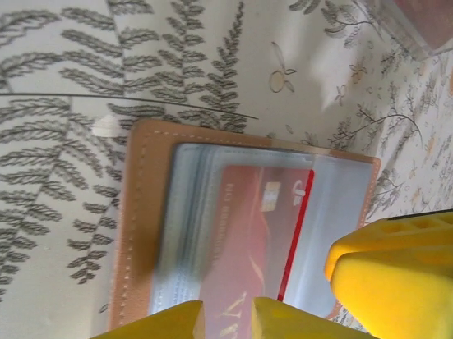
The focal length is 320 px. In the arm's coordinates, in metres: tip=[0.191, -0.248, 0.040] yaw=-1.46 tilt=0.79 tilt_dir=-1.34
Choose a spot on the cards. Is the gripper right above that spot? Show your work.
Cards: pixel (252, 238)
Where the gripper would land: (194, 291)
Gap right in the picture: about 0.026 m
Gap up in the picture: about 0.010 m
Picture right, in the arm's axes = (cos(yaw), sin(yaw)) = (cos(-1.46), sin(-1.46)) = (0.111, -0.994)
Picture up, in the arm's axes = (-sin(yaw), cos(yaw)) = (0.994, 0.111)
Move = gap right * picture right + gap up * picture up = 0.026 * (0.111, -0.994) + 0.010 * (0.994, 0.111) = (0.013, -0.025) m
New position = tip + move = (0.191, -0.248) + (0.013, -0.025) = (0.204, -0.273) m
Distance to move = sqrt(0.013^2 + (-0.025)^2) = 0.028 m
Lined up (within 0.02 m)? 0.028 >= 0.02, so no
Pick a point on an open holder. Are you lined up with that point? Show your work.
Open holder: pixel (139, 205)
Where the gripper would land: (194, 291)
Gap right in the picture: about -0.013 m
Gap up in the picture: about 0.033 m
Picture right, in the arm's axes = (cos(yaw), sin(yaw)) = (cos(-1.46), sin(-1.46)) = (0.111, -0.994)
Picture up, in the arm's axes = (-sin(yaw), cos(yaw)) = (0.994, 0.111)
Move = gap right * picture right + gap up * picture up = -0.013 * (0.111, -0.994) + 0.033 * (0.994, 0.111) = (0.031, 0.017) m
New position = tip + move = (0.191, -0.248) + (0.031, 0.017) = (0.222, -0.231) m
Distance to move = sqrt(0.031^2 + 0.017^2) = 0.035 m
Lined up (within 0.02 m)? 0.035 >= 0.02, so no
